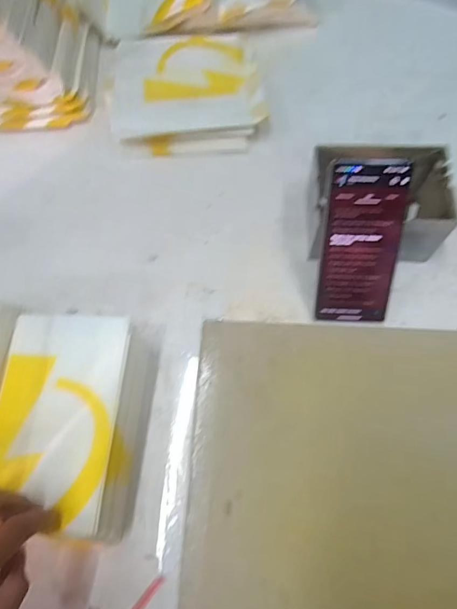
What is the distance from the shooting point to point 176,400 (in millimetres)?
416

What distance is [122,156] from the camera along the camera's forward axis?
0.533m

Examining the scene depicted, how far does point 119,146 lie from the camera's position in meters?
0.537

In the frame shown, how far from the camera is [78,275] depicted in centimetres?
48.0

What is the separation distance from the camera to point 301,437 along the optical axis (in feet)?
1.289

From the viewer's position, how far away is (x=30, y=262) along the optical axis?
0.477m

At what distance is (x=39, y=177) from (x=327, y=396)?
44.7 cm

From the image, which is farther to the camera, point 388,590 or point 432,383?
point 432,383

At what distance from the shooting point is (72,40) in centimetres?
55.3

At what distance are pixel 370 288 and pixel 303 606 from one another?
0.291 m

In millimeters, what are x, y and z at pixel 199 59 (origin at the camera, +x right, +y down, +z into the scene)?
(-41, -338, 559)

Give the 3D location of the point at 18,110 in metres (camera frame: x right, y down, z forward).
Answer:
(-0.284, -0.262, 0.549)

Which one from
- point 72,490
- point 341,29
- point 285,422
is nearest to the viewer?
point 72,490

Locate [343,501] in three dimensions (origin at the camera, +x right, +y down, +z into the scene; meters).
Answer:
(0.106, 0.181, 0.373)

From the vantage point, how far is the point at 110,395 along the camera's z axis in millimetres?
343

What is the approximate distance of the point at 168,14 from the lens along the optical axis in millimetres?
567

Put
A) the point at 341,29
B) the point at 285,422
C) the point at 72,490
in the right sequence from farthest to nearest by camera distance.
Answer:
the point at 341,29
the point at 285,422
the point at 72,490

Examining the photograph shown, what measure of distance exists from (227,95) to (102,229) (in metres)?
0.243

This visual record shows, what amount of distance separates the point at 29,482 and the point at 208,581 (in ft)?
0.572

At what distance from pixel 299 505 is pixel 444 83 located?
22.78 inches

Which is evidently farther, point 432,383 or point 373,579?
point 432,383

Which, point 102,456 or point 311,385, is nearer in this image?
point 102,456

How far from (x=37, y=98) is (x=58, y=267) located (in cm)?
24.0
